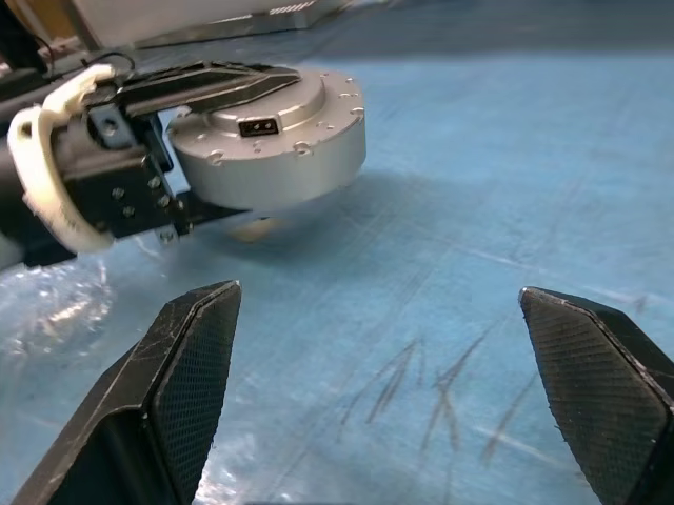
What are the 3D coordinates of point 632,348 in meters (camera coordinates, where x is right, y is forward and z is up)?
(0.050, 0.069, -0.016)

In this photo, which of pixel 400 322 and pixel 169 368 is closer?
pixel 169 368

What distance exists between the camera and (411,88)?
13.18 inches

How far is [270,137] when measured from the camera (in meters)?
0.16

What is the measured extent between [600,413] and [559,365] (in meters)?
0.01

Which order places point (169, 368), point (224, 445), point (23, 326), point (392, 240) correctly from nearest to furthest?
point (169, 368) < point (224, 445) < point (392, 240) < point (23, 326)

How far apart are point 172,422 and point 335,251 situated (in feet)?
0.48

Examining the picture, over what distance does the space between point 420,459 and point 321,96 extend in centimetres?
14.1

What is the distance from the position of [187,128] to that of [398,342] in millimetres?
124

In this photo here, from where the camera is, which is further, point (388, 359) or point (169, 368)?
point (388, 359)

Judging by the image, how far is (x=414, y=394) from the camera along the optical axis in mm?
141

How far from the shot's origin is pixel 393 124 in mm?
294

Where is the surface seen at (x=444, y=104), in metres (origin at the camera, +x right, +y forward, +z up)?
(0.081, 0.296, 0.107)

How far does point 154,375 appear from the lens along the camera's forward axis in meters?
0.06

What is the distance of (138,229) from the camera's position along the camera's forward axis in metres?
0.18

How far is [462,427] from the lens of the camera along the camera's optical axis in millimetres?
129

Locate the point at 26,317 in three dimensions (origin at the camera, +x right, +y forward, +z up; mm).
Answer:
(-182, 245, -38)

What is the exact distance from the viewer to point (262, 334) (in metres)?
0.18

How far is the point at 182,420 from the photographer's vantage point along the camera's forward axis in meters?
0.07

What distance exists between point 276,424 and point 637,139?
0.713 ft

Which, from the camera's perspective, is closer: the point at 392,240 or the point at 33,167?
the point at 33,167

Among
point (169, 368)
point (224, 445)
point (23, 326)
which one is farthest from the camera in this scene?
point (23, 326)

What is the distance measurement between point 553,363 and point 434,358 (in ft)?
0.21
